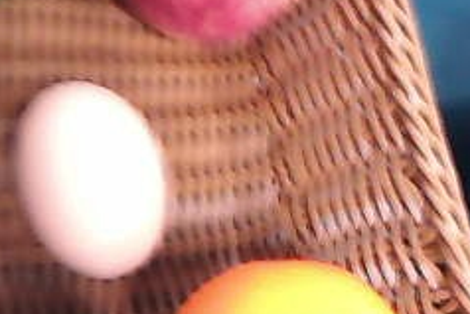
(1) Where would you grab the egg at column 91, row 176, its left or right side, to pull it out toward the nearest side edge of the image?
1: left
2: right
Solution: 1
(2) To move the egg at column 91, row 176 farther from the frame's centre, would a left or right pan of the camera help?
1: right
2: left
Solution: 1
